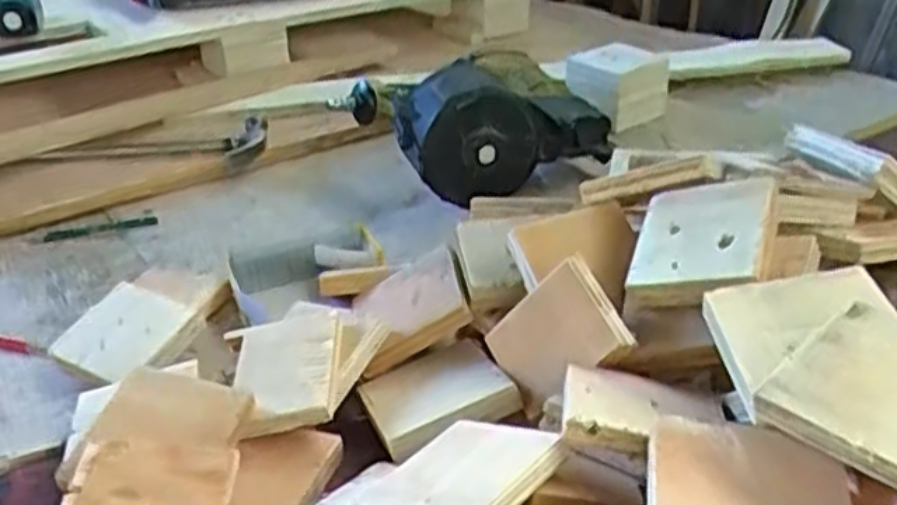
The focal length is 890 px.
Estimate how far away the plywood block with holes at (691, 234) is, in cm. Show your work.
Edges: (635, 243), (772, 242)
True size across the line of sight ≈ 8.7 cm
Apparent size = √((772 − 635)² + (243 − 242)²) = 137 px
Depth = focal length × true size ÷ apparent size = 890 × 8.7 ÷ 137 = 56.5 cm
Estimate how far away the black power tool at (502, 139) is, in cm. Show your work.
Edges: (417, 174), (598, 109)
True size across the line of sight ≈ 20.3 cm
Apparent size = √((598 − 417)² + (174 − 109)²) = 192 px
Depth = focal length × true size ÷ apparent size = 890 × 20.3 ÷ 192 = 94.1 cm
